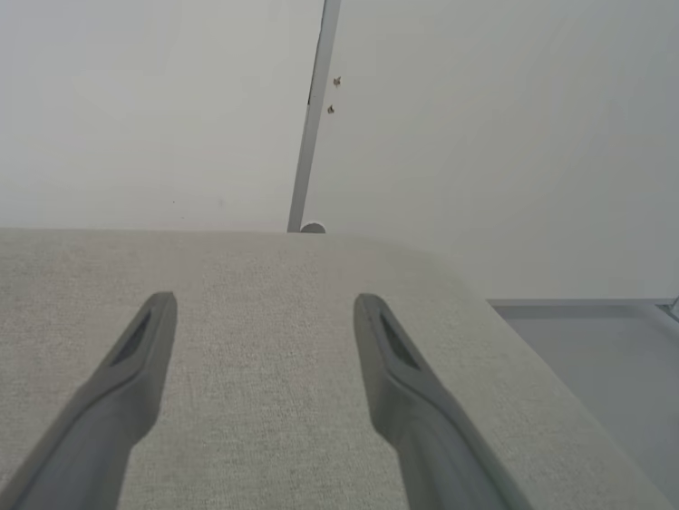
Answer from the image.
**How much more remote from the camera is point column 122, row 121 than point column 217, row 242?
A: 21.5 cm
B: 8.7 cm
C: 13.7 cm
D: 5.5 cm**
B

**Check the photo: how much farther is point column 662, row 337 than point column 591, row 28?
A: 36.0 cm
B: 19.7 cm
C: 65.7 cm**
C

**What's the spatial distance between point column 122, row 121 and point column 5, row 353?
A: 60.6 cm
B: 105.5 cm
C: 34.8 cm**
C

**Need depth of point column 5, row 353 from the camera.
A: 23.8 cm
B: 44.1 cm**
A

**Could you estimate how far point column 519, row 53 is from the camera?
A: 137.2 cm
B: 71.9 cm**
B

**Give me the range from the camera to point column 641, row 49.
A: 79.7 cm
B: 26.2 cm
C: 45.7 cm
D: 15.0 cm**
A

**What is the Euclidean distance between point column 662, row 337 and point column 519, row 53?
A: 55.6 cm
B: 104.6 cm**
B

